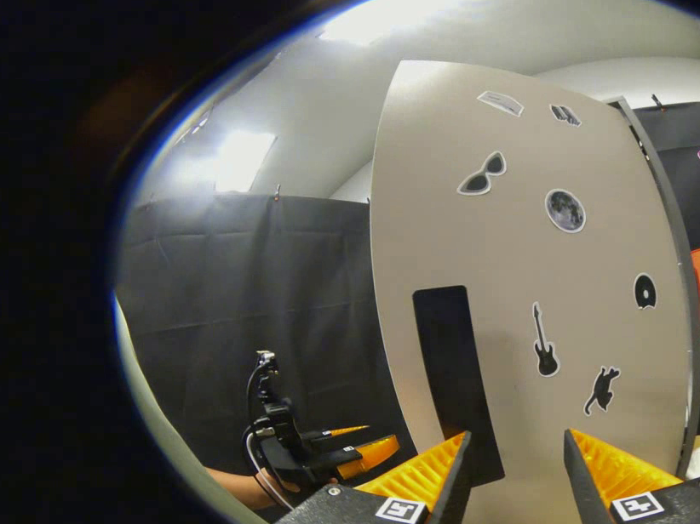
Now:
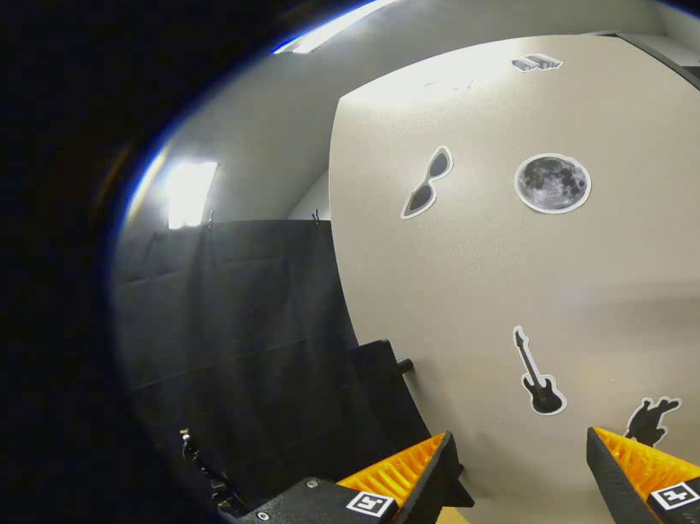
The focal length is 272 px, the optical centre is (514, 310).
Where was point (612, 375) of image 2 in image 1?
[600, 333]
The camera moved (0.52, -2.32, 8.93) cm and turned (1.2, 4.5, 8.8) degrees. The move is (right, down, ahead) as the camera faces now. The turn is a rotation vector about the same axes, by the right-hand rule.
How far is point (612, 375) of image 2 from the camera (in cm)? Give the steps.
Same point in image 1: (600, 333)
Lens distortion: too large to triangulate
Depth by eye ≈ 13.7 cm
